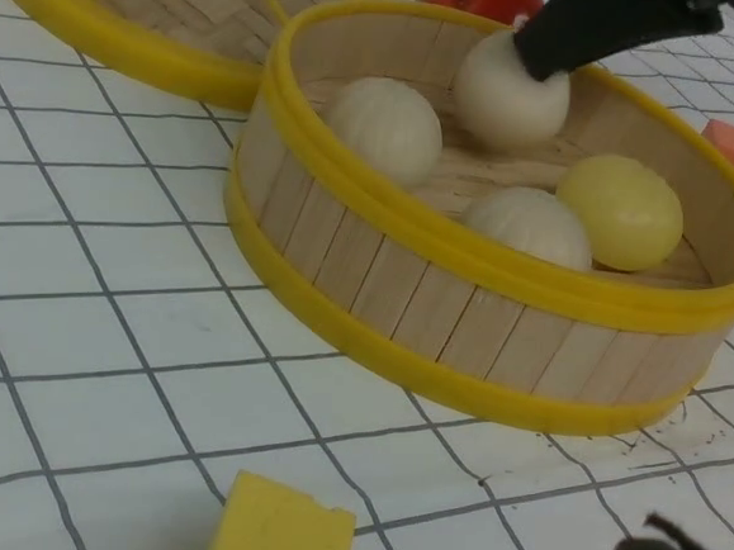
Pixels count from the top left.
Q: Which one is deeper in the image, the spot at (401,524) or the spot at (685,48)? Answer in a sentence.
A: The spot at (685,48) is the farther one.
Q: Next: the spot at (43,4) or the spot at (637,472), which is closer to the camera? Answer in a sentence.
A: Pretty sure it's the spot at (637,472).
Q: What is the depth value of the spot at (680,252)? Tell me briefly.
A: Maybe 51.5 cm.
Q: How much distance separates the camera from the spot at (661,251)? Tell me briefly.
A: About 48.8 cm.
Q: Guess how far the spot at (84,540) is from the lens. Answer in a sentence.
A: The spot at (84,540) sits about 30.6 cm away.
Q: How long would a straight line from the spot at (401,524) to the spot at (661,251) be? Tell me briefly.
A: About 19.0 cm, straight-line.
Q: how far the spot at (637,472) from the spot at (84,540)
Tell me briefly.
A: Approximately 21.2 cm.
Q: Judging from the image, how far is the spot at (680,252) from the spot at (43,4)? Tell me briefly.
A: Around 30.8 cm, point to point.
